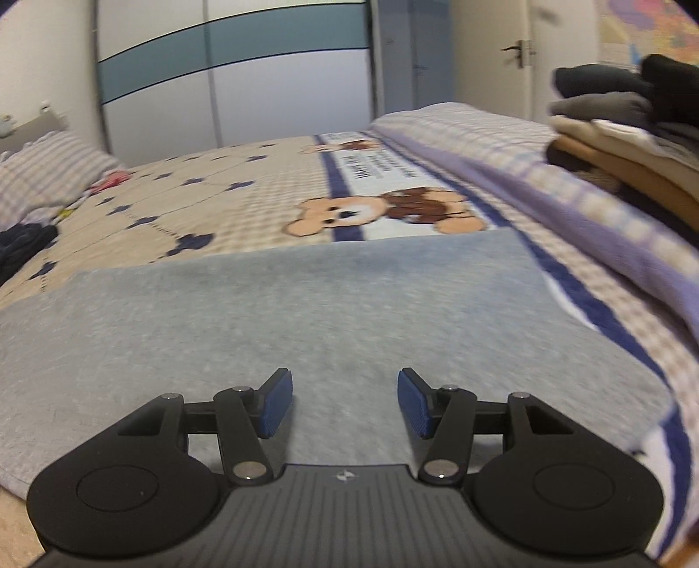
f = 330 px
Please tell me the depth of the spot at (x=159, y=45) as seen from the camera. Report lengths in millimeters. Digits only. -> 1195
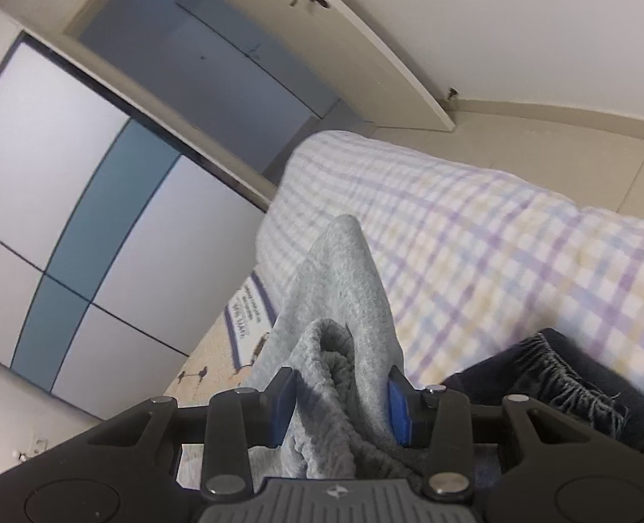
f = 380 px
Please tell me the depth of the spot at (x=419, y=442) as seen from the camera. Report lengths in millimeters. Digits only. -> 84
